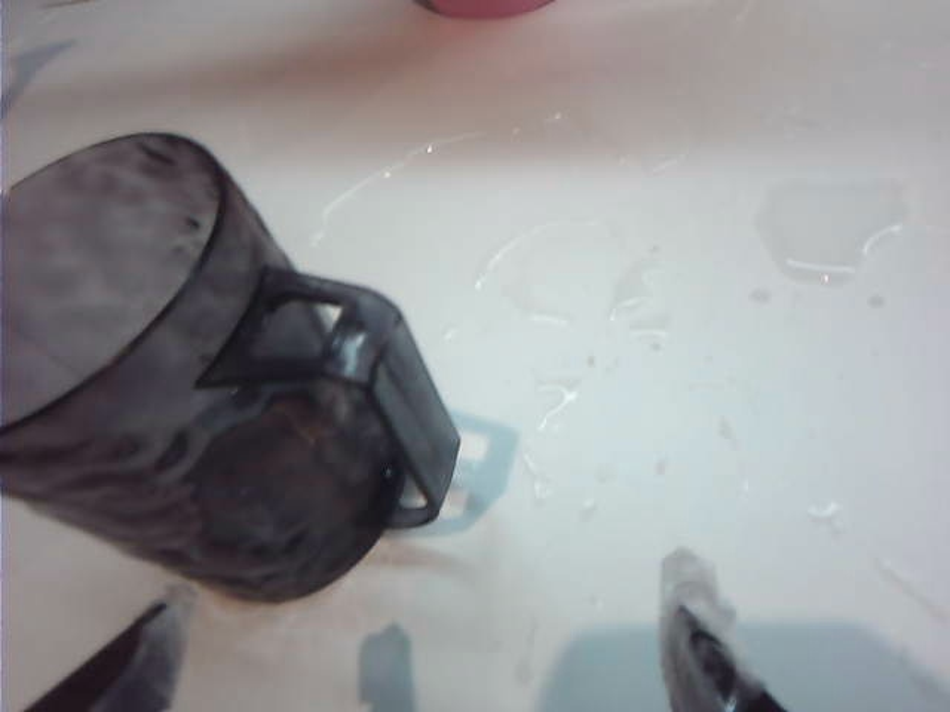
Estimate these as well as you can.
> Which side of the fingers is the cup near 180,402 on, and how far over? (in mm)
From here, 47 millimeters to the left.
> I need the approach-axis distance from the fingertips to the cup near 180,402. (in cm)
Estimated 3.7 centimeters.
